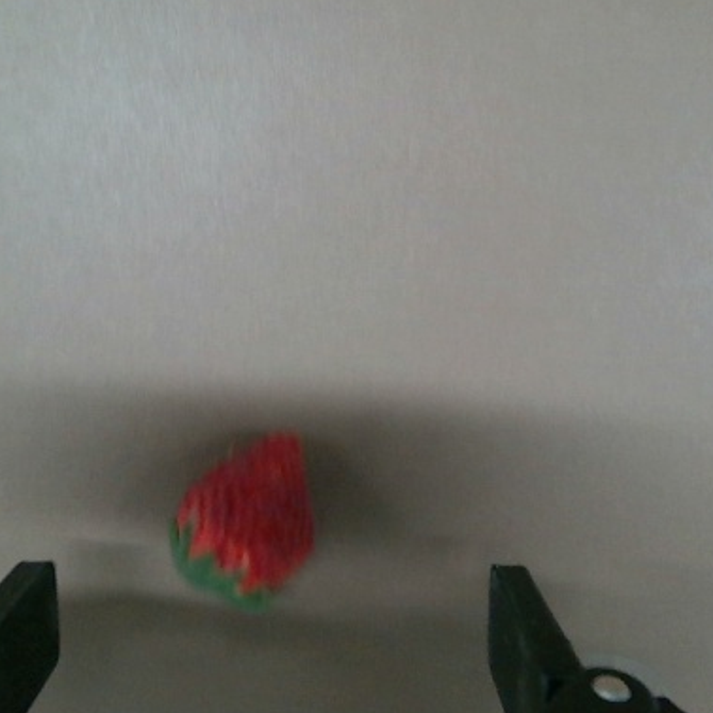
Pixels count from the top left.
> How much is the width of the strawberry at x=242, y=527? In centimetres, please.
3.7 cm.
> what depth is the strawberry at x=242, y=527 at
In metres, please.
0.160 m.
